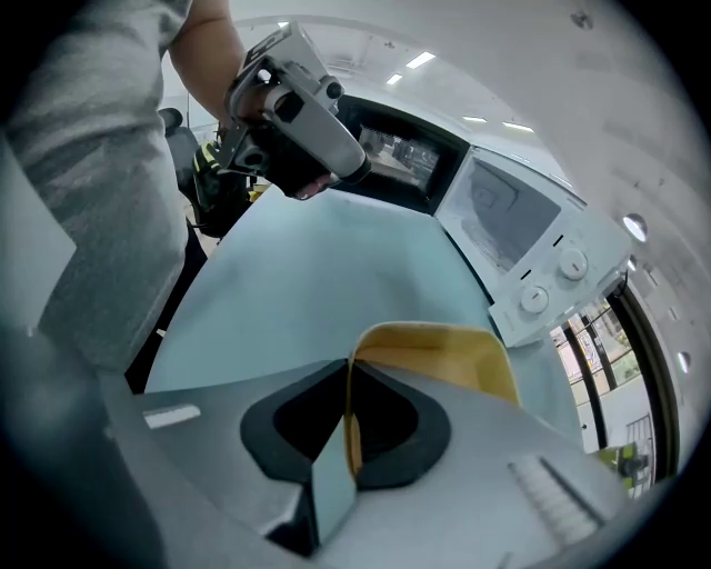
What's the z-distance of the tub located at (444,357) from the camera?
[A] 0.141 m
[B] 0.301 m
[A] 0.141 m
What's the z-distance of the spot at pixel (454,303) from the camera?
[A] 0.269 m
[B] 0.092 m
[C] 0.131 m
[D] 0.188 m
[A] 0.269 m
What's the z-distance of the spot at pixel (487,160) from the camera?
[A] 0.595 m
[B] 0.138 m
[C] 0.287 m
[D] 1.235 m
[C] 0.287 m
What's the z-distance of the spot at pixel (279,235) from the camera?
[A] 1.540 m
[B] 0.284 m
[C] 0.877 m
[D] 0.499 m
[B] 0.284 m
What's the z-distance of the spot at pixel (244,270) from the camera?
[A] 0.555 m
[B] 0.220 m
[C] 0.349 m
[B] 0.220 m
